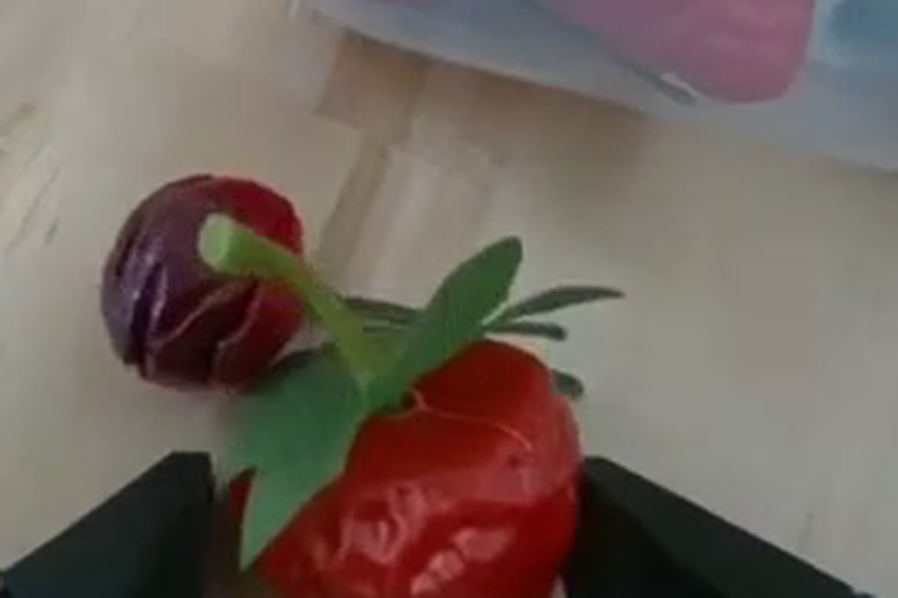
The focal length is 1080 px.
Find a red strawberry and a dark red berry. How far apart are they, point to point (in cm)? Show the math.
Red strawberry: at (424, 519), depth ≈ 9.5 cm
Dark red berry: at (177, 287), depth ≈ 10.1 cm
Offset in the image plane ≈ 3.0 cm
Depth offset = 10.1 - 9.5 = 0.6 cm
Total distance = sqrt(offset in the image plane^2 + depth offset^2) = sqrt(3.0^2 + 0.6^2) = 3.1 cm
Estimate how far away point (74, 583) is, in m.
0.07
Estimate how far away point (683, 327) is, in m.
0.12
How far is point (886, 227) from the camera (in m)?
0.13
